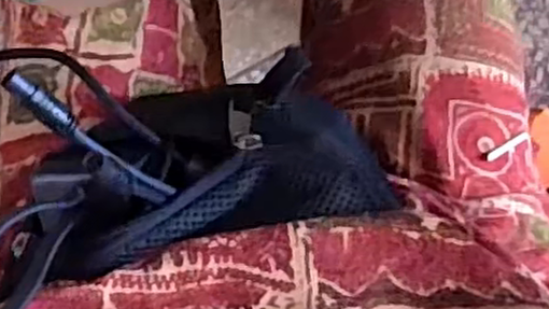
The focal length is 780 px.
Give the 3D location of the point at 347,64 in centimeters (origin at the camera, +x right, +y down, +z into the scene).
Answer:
(4.5, -5.7, 48.8)

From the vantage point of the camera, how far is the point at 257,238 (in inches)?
13.67

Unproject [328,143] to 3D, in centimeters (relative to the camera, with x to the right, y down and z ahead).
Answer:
(2.7, -0.5, 39.0)

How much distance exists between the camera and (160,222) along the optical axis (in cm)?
34.7

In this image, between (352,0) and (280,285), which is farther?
(352,0)

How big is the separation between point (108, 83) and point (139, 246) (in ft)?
0.550

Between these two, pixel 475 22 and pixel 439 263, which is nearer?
pixel 439 263

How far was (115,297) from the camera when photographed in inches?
13.09

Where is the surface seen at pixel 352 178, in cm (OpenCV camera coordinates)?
(3.8, 1.2, 38.1)

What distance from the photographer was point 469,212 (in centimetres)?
45.9

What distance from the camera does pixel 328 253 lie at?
0.347 meters

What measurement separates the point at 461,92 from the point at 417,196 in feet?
0.243

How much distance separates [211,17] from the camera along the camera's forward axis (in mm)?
605

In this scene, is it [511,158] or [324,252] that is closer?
[324,252]

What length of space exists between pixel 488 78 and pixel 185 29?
0.205 meters

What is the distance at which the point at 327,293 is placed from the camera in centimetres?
34.4

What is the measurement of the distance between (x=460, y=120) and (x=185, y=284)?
21.1cm

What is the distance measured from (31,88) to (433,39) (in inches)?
10.09

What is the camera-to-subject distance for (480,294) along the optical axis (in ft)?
1.165

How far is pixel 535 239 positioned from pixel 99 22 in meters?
0.298

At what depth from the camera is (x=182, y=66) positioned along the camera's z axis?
20.55 inches
